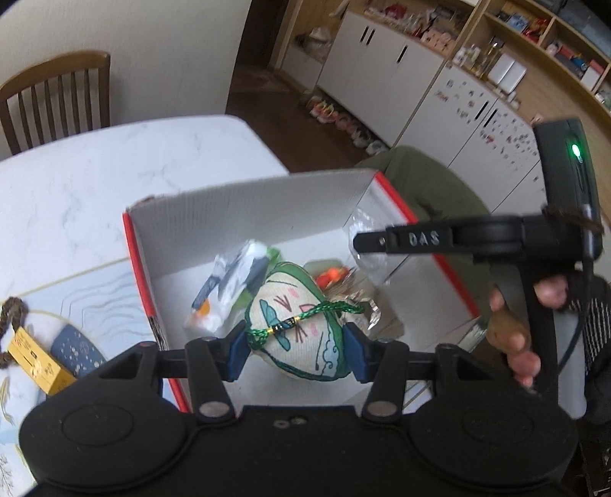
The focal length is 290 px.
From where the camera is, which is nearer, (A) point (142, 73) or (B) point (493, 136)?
(A) point (142, 73)

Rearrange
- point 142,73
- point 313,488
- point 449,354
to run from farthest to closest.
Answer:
point 142,73, point 449,354, point 313,488

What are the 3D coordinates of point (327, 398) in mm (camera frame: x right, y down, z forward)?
(27, 138, 263)

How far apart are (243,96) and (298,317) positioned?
7.999ft

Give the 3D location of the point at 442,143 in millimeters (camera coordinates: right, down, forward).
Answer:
(900, -743, 1534)

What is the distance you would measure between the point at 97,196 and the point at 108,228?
62 mm

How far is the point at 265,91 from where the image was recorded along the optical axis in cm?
224.1

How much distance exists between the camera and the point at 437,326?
294 mm

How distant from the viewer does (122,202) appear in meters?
0.32

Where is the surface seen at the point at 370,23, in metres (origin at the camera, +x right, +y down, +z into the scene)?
(0.521, -1.772, 1.528)

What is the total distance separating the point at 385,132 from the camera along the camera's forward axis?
1.86 metres

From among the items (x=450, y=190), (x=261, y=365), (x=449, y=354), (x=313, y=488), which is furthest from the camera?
(x=450, y=190)

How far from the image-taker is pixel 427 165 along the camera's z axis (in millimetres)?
607

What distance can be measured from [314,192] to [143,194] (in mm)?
227

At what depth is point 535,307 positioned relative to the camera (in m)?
0.13

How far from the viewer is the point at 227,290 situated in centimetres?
24.1

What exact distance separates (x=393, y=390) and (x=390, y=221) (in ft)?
0.93

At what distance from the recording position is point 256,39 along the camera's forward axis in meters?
2.19

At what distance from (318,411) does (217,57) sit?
129.3cm

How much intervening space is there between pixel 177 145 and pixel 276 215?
0.24 m

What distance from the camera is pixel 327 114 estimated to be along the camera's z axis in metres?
2.10

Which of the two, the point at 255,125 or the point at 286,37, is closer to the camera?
the point at 255,125

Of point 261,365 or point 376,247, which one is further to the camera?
point 261,365
